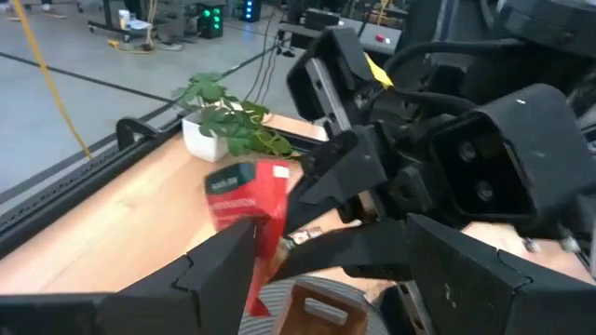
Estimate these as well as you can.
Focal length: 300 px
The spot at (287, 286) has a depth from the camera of 13.4 inches.
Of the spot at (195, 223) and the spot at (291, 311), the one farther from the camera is the spot at (195, 223).
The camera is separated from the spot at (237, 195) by 4.2 inches.
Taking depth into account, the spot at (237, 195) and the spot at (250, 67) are 152.4 inches apart.
